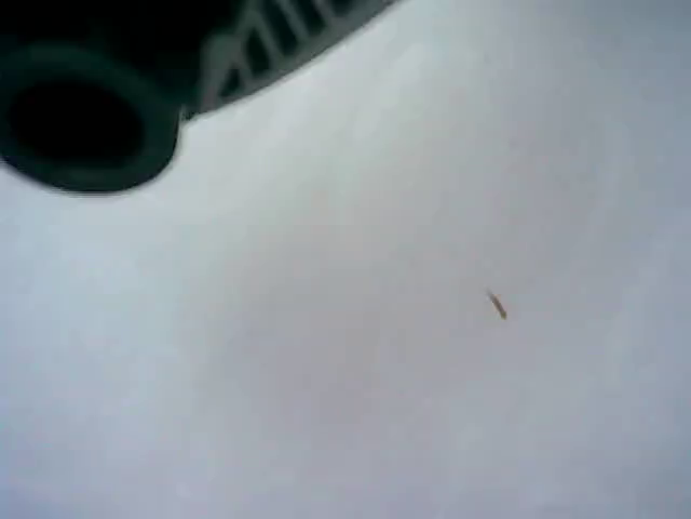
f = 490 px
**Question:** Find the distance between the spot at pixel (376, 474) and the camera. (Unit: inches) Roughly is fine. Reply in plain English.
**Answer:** Depth: 9 inches.

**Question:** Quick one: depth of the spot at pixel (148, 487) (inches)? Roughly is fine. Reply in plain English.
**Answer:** It's roughly 8 inches from the lens.

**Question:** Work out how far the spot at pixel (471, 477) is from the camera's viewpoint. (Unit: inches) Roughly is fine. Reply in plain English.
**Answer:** I'd estimate 9 inches.

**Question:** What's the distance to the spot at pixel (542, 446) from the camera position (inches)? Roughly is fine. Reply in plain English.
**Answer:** Roughly 9 inches from the viewpoint.

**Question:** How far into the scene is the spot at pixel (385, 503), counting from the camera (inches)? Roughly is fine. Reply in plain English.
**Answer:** About 9 inches.

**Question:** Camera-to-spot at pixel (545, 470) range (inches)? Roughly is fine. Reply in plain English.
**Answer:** It's 9 inches away.

